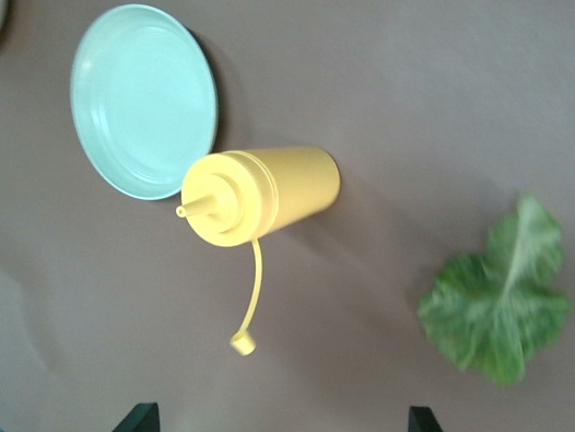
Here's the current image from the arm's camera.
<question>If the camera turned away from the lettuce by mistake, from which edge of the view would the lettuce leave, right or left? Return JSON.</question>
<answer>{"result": "right"}</answer>
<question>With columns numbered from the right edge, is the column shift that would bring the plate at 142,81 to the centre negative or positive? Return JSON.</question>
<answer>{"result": "negative"}</answer>
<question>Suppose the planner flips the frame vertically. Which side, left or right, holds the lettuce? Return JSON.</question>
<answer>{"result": "right"}</answer>
